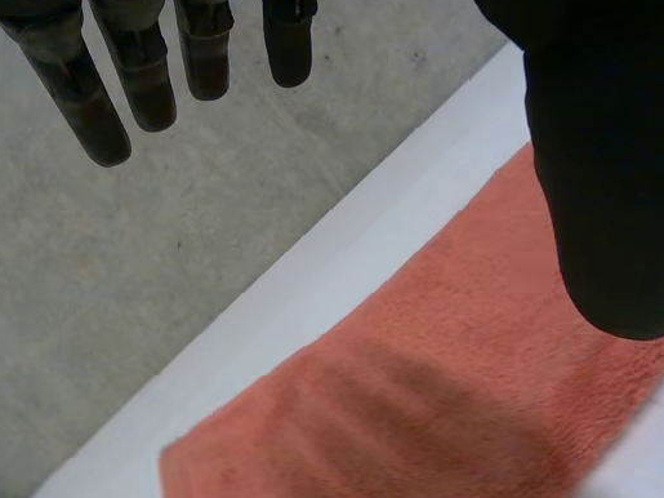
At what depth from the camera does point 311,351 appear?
358 millimetres

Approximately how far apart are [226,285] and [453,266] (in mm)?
379

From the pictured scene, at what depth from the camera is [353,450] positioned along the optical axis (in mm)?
248

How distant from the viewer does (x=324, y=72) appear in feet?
2.23

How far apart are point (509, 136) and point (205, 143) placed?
1.157 feet

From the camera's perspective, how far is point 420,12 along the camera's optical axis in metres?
0.73

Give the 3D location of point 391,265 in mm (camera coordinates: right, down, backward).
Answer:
(47, 13, -407)

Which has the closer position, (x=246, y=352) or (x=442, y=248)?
(x=442, y=248)

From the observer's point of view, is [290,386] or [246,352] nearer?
[290,386]

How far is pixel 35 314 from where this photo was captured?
1.833ft

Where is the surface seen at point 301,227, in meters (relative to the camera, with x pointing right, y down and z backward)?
(-0.042, -0.028, -0.679)

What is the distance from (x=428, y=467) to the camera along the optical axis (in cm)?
21.2

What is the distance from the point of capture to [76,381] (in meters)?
0.58

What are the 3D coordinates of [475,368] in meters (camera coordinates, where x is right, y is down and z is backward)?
(0.069, 0.058, -0.244)

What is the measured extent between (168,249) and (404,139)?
14.16 inches

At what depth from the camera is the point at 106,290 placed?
587 mm

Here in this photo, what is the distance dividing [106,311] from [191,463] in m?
0.30

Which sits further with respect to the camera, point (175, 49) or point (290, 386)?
point (175, 49)

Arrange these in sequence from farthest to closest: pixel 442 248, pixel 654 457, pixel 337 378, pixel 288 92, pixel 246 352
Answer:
1. pixel 288 92
2. pixel 246 352
3. pixel 442 248
4. pixel 337 378
5. pixel 654 457

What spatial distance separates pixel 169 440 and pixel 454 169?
0.36m

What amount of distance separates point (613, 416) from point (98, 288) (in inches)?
21.74

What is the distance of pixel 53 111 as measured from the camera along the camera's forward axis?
1.824 ft

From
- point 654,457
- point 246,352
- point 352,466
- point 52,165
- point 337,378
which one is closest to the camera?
point 654,457
